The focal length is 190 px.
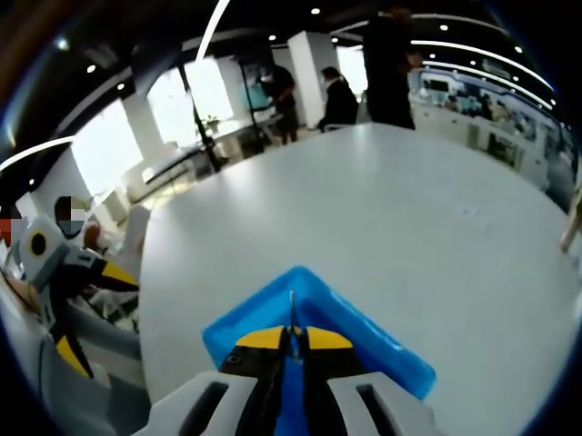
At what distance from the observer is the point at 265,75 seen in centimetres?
138.5

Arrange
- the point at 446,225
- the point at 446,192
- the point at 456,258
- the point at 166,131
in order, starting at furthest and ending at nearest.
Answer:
the point at 166,131
the point at 446,192
the point at 446,225
the point at 456,258

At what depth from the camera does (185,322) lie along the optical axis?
0.224 m

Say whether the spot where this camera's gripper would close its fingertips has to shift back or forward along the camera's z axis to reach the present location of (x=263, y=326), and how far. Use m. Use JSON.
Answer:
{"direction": "forward", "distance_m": 0.068}

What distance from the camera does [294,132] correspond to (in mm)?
2310

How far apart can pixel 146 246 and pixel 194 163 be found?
2.017 meters

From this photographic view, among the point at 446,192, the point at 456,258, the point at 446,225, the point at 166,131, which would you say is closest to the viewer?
the point at 456,258

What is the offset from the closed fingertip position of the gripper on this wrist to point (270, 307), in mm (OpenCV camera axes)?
(-28, 15, 64)

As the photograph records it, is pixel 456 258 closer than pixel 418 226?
Yes

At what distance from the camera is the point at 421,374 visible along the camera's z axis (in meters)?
0.093

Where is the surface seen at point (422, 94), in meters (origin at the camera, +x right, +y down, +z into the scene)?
(3.207, -3.448, 3.073)

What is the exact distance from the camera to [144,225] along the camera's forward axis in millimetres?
753

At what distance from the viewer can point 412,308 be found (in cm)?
18.3

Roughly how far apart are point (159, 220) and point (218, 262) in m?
0.348

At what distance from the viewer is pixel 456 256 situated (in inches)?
8.37

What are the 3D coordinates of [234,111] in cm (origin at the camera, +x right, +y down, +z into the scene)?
(-122.2, -250.9, 328.1)

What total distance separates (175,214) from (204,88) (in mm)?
3846

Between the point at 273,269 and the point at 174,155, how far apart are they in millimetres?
822

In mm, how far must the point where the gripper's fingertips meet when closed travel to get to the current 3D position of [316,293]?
65

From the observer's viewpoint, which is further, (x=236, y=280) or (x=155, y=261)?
(x=155, y=261)

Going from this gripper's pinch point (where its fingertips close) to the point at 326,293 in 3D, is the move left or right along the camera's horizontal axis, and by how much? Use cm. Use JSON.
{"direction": "right", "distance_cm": 2.6}

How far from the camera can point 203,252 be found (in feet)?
1.090

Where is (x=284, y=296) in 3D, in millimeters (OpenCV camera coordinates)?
(-10, 67, 195)

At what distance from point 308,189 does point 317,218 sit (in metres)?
0.112

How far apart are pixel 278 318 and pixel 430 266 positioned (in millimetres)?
211

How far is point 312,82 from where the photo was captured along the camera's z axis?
2784 millimetres
